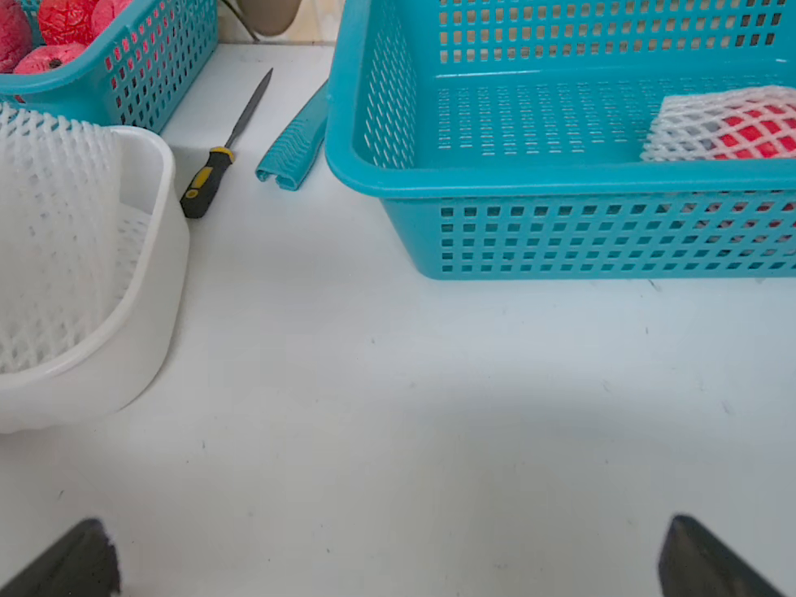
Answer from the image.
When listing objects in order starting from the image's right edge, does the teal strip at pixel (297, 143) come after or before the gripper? after
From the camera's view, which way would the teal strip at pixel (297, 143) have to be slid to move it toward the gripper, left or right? right
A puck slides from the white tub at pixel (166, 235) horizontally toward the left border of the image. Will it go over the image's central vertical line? no
